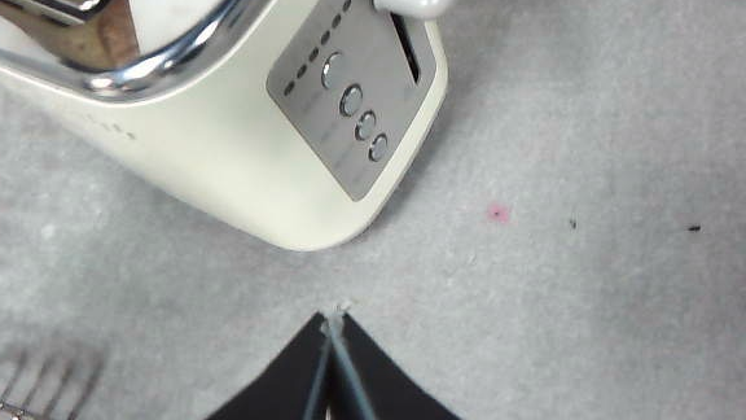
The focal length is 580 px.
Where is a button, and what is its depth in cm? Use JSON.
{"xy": [352, 96], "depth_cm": 23.8}
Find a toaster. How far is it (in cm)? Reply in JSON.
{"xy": [246, 51], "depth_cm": 18.3}
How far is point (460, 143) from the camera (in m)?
0.333
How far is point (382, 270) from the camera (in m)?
0.320
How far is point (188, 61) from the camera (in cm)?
17.7
